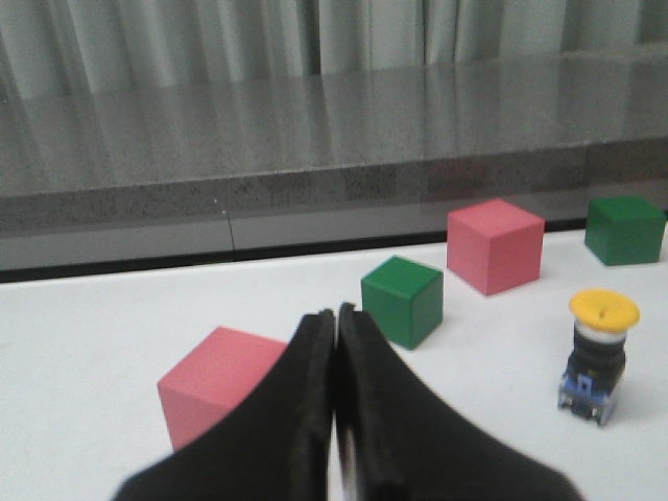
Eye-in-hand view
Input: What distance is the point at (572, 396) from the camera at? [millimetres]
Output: 328
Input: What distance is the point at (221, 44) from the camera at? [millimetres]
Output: 1094
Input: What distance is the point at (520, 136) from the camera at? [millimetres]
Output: 564
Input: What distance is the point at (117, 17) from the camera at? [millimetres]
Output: 1074
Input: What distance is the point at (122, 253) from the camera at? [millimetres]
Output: 563
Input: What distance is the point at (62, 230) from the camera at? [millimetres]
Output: 543
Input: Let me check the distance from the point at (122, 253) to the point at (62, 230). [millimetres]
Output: 64
